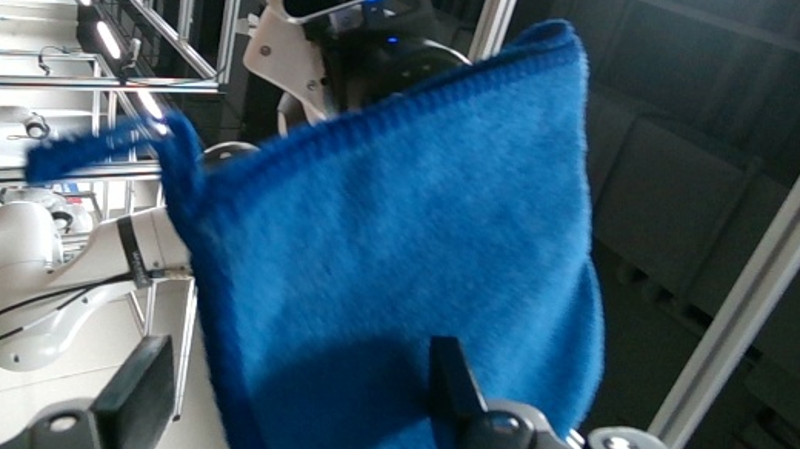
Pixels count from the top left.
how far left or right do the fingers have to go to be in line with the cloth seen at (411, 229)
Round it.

3 centimeters to the right.

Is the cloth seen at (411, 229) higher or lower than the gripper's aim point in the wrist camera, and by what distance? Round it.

5 centimeters up.

